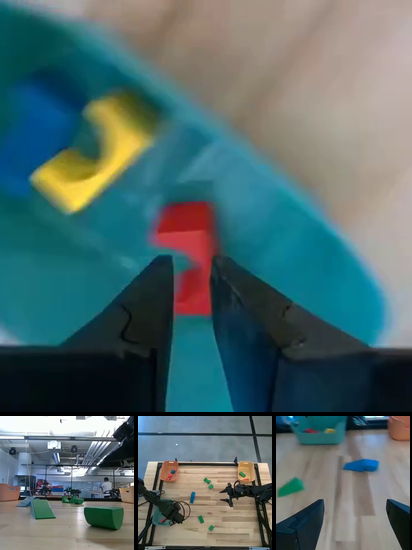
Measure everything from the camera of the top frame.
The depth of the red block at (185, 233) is 18.8 centimetres.
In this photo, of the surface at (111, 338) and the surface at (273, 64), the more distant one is the surface at (273, 64).
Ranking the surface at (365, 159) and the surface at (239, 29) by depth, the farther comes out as the surface at (365, 159).
